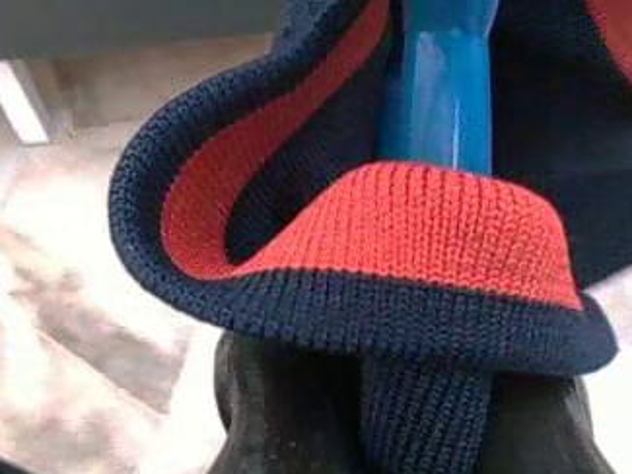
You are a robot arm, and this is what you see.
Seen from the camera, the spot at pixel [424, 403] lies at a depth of 6.3 cm.
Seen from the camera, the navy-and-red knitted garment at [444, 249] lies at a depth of 6.5 cm.
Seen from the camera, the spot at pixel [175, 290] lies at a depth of 6.7 cm.
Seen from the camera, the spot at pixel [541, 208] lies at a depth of 7.4 cm.
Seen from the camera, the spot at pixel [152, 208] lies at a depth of 7.4 cm.
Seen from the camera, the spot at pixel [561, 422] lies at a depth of 6.5 cm.
